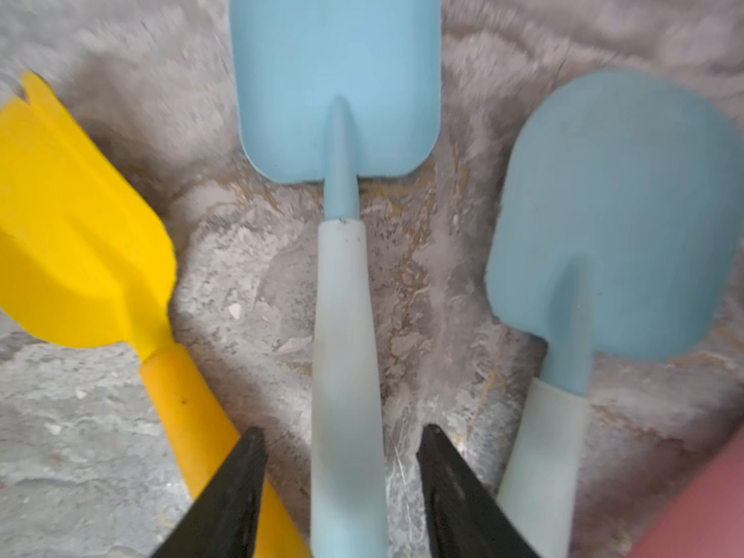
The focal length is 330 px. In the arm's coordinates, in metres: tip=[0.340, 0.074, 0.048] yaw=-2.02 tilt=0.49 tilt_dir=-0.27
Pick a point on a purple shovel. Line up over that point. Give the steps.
Purple shovel: pixel (733, 515)
Where the gripper would land: (354, 442)
Gap right in the picture ≈ 0.115 m
Gap up in the picture ≈ -0.022 m
Picture right, in the arm's axes = (cos(yaw), sin(yaw)) = (cos(-2.02), sin(-2.02)) = (-0.434, -0.901)
Picture up, in the arm's axes = (-sin(yaw), cos(yaw)) = (0.901, -0.434)
Move = gap right × picture right + gap up × picture up = 0.115 × (-0.434, -0.901) + (-0.022) × (0.901, -0.434) = (-0.070, -0.094) m
Target = tip + move = (0.340, 0.074) + (-0.070, -0.094) = (0.270, -0.020) m
Length of the move = √((-0.070)² + (-0.094)²) = 0.117 m
Lined up to begin with (within 0.02 m)? 0.117 ≥ 0.02, so no
